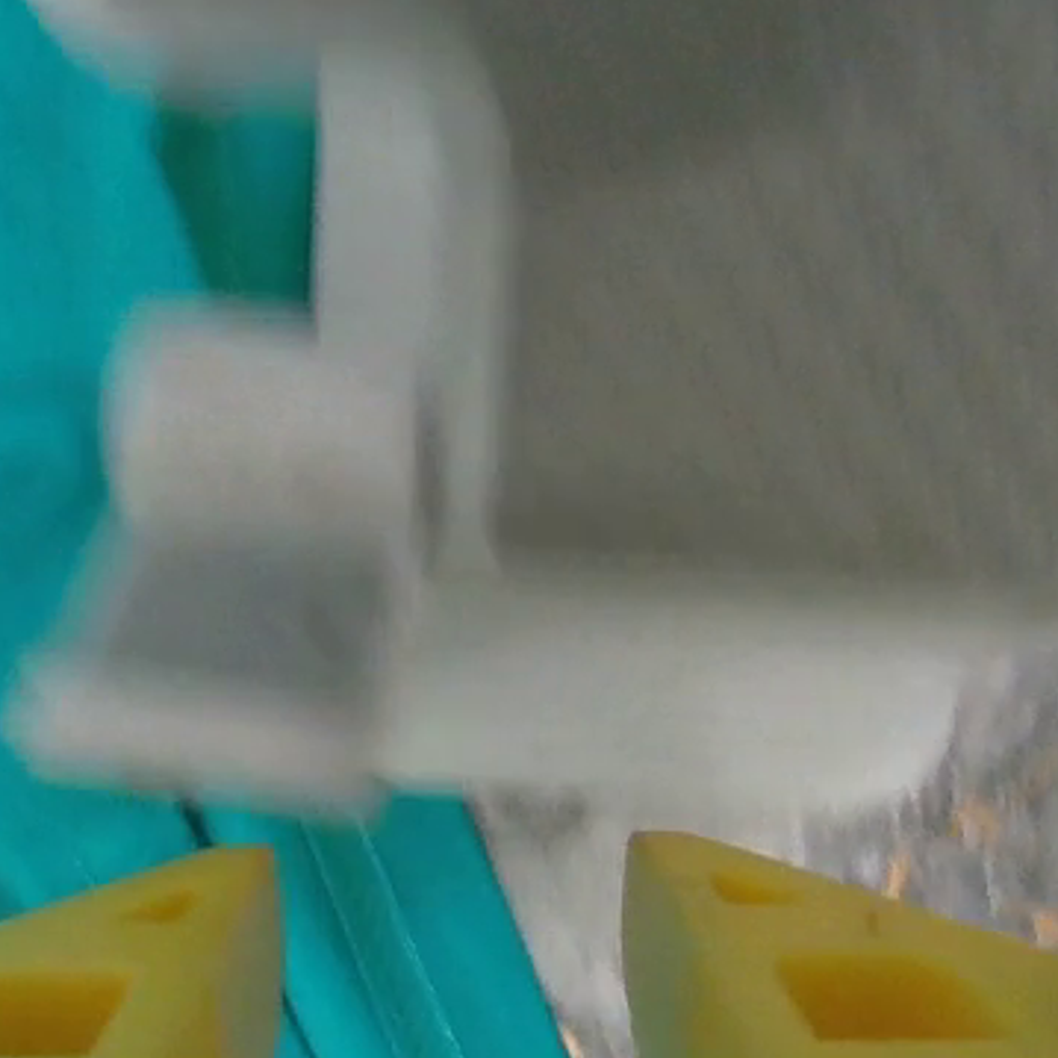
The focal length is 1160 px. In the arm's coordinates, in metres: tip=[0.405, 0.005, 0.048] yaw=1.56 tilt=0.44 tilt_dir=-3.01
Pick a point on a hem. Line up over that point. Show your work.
Hem: at (384, 994)
Where the gripper would land: (473, 790)
Error right in the picture ≈ -0.011 m
Error up in the picture ≈ -0.022 m
Picture right, in the arm's axes = (cos(yaw), sin(yaw)) = (cos(1.56), sin(1.56)) = (0.011, 1.000)
Picture up, in the arm's axes = (-sin(yaw), cos(yaw)) = (-1.000, 0.011)
Move = error right × picture right + error up × picture up = -0.011 × (0.011, 1.000) + (-0.022) × (-1.000, 0.011) = (0.022, -0.011) m
New position = tip + move = (0.405, 0.005) + (0.022, -0.011) = (0.427, -0.006) m
Distance to move = √(0.022² + (-0.011)²) = 0.025 m
Lined up to begin with (within 0.02 m)? 0.025 ≥ 0.02, so no
